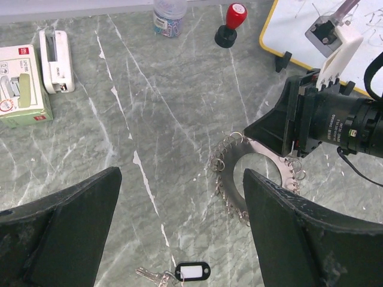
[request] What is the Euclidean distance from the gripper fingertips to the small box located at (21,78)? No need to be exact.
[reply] 30 cm.
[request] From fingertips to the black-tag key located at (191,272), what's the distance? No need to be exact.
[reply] 22 cm.
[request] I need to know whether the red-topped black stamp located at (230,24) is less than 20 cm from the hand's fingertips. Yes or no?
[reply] No.
